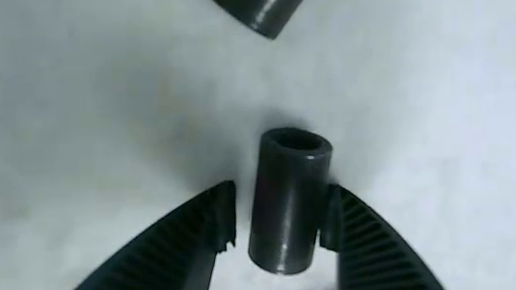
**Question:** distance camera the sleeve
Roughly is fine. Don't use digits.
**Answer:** eleven centimetres

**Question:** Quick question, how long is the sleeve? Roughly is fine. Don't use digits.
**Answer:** four centimetres

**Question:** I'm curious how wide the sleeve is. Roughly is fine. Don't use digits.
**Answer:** two centimetres

